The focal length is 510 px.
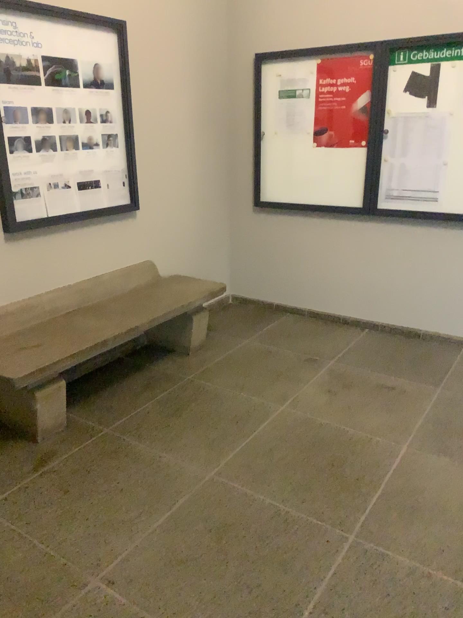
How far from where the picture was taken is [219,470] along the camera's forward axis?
235cm

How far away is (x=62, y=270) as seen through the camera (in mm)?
3088

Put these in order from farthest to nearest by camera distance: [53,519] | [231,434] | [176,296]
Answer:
1. [176,296]
2. [231,434]
3. [53,519]

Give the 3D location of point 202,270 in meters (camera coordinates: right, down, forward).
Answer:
(-0.23, -0.27, 4.29)

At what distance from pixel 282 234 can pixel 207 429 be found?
2003 mm

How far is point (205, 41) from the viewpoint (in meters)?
3.82

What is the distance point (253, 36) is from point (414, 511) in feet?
11.2

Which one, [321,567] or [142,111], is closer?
[321,567]

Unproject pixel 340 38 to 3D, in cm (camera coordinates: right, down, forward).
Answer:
(75, -180, 350)

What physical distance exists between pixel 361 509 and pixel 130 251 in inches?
87.7

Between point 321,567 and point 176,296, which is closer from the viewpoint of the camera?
point 321,567

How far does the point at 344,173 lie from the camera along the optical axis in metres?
3.73

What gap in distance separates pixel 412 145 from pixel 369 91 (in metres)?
0.47

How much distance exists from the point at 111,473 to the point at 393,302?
2.41 meters

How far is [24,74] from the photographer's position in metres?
2.64

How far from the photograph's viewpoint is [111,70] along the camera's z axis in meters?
3.09

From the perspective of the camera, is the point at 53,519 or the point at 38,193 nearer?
the point at 53,519

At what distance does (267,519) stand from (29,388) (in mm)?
1232

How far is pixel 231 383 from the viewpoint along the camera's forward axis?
3.14 m

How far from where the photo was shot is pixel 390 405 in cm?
287

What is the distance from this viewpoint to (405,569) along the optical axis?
1816mm

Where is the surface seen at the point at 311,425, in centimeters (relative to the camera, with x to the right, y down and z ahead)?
(43, 65, 270)

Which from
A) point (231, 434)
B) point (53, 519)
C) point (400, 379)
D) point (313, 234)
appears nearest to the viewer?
point (53, 519)
